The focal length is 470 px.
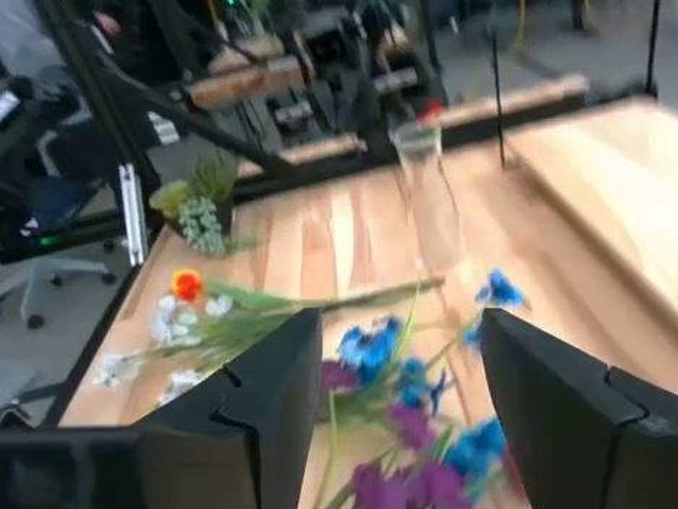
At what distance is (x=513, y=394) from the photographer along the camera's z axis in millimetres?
86

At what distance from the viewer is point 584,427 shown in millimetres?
63

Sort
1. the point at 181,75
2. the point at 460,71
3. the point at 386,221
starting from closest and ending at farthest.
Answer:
the point at 386,221 → the point at 181,75 → the point at 460,71

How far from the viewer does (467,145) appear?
72.5 cm

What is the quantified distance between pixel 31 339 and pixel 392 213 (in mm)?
2360

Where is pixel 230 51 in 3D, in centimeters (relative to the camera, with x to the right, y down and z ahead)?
(-47.4, -89.5, 208.4)

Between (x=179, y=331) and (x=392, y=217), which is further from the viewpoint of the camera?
(x=392, y=217)

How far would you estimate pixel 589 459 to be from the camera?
6.2cm

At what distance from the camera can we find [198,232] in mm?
638

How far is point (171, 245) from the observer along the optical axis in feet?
2.311

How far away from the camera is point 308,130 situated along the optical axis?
563mm

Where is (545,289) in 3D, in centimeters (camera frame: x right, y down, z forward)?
(19.3, 3.3, 42.6)

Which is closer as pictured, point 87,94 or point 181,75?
point 87,94

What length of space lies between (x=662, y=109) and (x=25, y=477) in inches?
28.18

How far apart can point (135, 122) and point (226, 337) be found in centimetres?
41.1

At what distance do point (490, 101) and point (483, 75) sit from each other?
312.0 centimetres

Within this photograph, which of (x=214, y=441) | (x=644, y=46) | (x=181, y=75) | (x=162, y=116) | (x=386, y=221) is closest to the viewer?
(x=214, y=441)

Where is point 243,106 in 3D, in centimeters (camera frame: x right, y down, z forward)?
(-33.9, -53.3, 170.3)

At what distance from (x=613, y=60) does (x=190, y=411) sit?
3919 millimetres

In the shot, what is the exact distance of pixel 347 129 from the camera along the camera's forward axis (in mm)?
508

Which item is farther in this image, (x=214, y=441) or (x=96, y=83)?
(x=96, y=83)

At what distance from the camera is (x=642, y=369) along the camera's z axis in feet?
1.082

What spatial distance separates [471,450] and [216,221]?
0.447m
